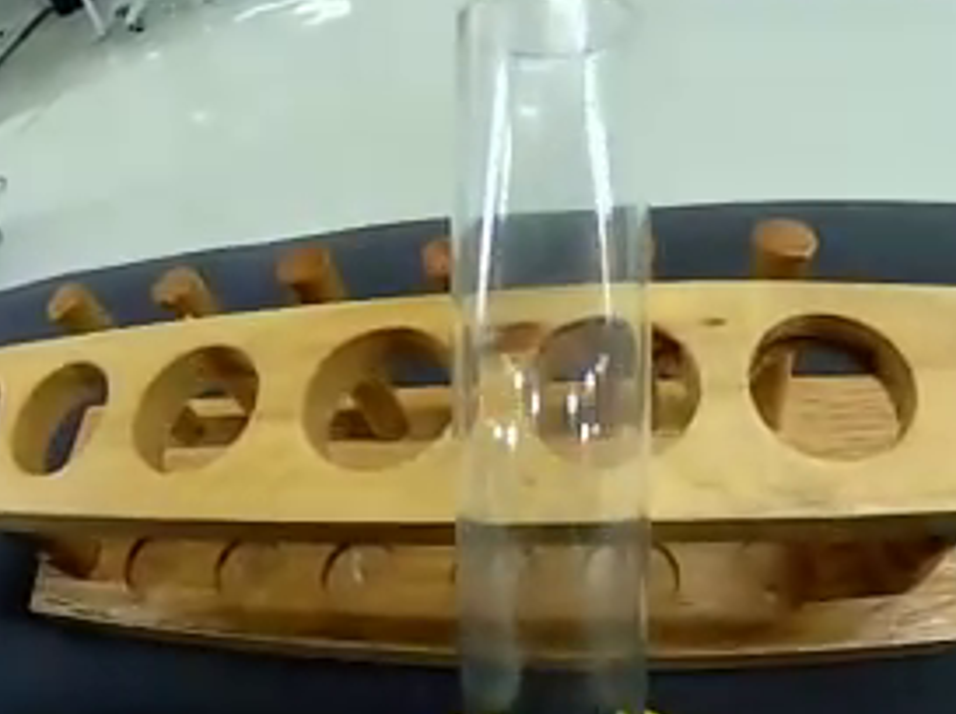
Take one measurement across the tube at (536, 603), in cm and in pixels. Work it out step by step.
True size ≈ 2.1 cm
Opposite edges: (460, 603), (642, 603)
Size in pixels = 642 - 460 = 182 px
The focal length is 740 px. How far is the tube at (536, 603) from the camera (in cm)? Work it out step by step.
Depth = focal length · true size / size in pixels = 740 · 2.1 / 182 = 8.5 cm
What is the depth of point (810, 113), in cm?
148.3
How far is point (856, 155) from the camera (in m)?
1.410
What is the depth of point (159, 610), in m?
0.160
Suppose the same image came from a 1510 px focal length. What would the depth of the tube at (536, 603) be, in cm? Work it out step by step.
Depth = focal length · true size / size in pixels = 1510 · 2.1 / 182 = 17.4 cm
